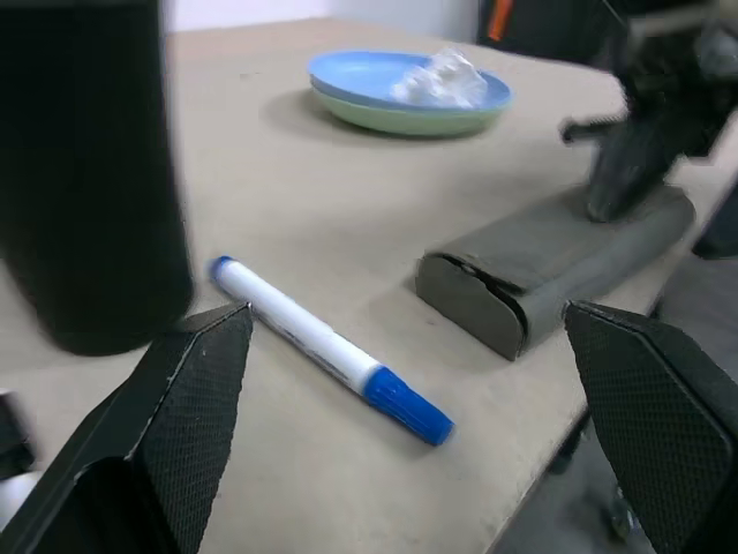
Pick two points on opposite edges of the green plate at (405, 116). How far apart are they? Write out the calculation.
True size ≈ 13.5 cm
Endpoints: (328, 109), (490, 124)
Size in the image = √((490 - 328)² + (124 - 109)²) = 163 px
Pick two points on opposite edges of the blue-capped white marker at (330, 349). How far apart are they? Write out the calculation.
True size ≈ 1.2 cm
Endpoints: (319, 364), (340, 336)
Size in the image = √((340 - 319)² + (364 - 336)²) = 35 px
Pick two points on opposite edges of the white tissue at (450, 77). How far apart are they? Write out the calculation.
True size ≈ 6.7 cm
Endpoints: (404, 75), (483, 79)
Size in the image = √((483 - 404)² + (79 - 75)²) = 79 px
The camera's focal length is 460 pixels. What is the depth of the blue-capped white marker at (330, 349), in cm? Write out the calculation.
Depth = focal length × true size / size in the image = 460 × 1.2 / 35 = 15.8 cm
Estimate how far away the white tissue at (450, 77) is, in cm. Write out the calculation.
Depth = focal length × true size / size in the image = 460 × 6.7 / 79 = 39.0 cm
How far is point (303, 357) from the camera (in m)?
0.170
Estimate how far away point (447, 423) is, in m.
0.142
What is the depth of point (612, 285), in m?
0.206
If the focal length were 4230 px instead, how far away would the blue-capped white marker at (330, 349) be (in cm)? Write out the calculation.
Depth = focal length × true size / size in the image = 4230 × 1.2 / 35 = 145.0 cm
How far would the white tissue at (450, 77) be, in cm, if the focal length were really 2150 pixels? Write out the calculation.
Depth = focal length × true size / size in the image = 2150 × 6.7 / 79 = 182.3 cm
